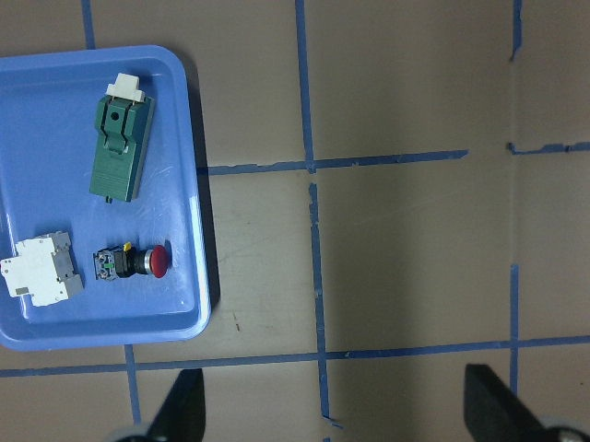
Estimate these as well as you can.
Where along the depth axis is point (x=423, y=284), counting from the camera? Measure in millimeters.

approximately 523 millimeters

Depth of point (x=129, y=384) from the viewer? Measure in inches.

approximately 21 inches

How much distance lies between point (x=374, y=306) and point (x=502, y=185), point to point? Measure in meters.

approximately 0.21 meters

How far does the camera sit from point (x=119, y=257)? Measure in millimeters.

approximately 484 millimeters

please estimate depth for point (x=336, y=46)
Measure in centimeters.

approximately 48 centimeters

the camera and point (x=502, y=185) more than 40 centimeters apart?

yes

